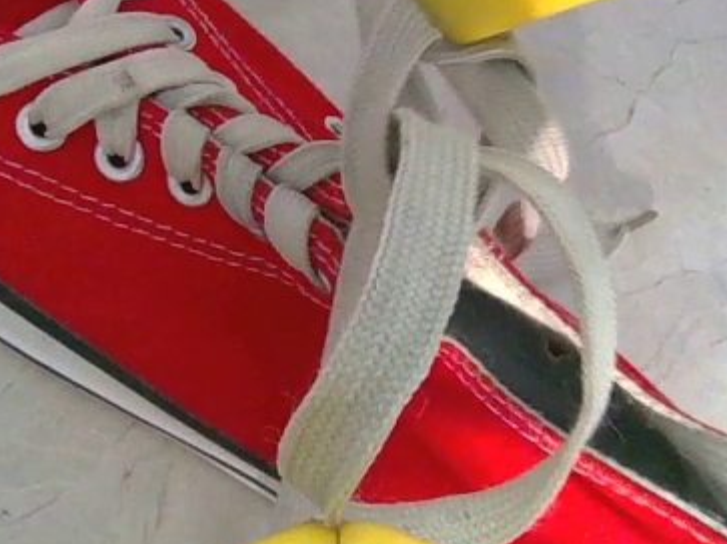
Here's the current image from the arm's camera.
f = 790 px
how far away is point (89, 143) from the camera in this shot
Point (89, 143) sits about 15.2 centimeters away.
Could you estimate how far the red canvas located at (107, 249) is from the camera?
It's roughly 15.1 centimeters from the lens.
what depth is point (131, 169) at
Close to 15.2 centimeters.
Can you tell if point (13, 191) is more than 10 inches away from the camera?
No.
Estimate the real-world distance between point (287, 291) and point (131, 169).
It comes to 3.9 centimeters.
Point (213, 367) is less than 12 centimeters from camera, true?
No.
